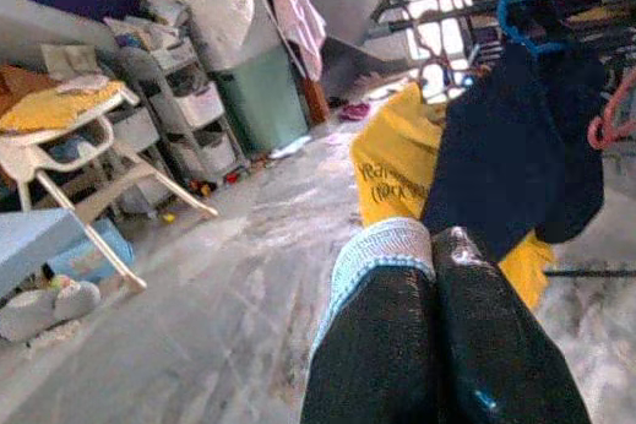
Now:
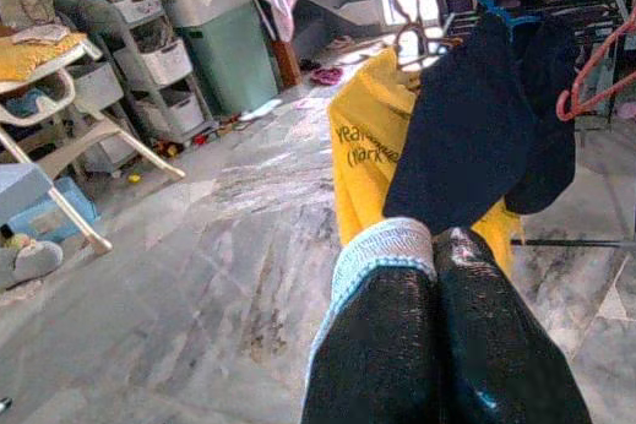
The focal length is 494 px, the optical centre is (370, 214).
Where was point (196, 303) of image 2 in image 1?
[228, 342]
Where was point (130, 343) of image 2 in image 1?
[162, 384]
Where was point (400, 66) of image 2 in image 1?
[424, 100]
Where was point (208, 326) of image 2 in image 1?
[239, 365]
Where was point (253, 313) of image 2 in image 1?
[284, 351]
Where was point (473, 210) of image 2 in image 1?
[504, 242]
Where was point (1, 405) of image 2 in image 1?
out of view
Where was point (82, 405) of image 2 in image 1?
out of view
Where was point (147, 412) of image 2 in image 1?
out of view
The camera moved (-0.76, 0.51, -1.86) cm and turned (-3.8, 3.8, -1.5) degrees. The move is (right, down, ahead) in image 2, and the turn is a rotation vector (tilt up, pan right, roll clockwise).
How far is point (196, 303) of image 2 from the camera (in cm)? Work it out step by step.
In image 1: (228, 342)
Lens distortion: small
With the camera's turn undone = (228, 342) rotated by (3.8, -3.8, 1.5) degrees = (191, 306)
Parallax in x = 191 - 196 = -5 px, too small to triangulate
Estimated depth ≈ 148.9 cm
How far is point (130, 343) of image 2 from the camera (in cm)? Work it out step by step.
In image 1: (162, 384)
Lens distortion: small
With the camera's turn undone = (162, 384) rotated by (3.8, -3.8, 1.5) degrees = (123, 347)
Parallax in x = 123 - 130 = -7 px, too small to triangulate
Estimated depth ≈ 141.1 cm
